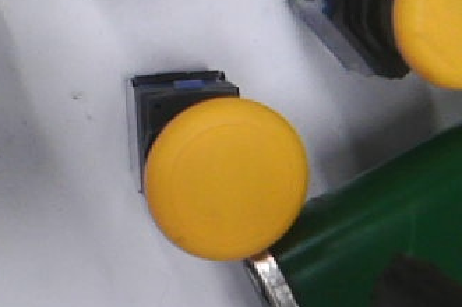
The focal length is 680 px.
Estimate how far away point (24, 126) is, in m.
0.217
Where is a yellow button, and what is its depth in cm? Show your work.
Pixel: (225, 183)
Edges: (144, 178), (307, 178)
Size in the image = 307 − 144 = 163 px
True size ≈ 3.8 cm
Depth = focal length × true size ÷ size in the image = 680 × 3.8 ÷ 163 = 15.9 cm
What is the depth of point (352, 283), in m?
0.172
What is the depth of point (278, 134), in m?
0.154
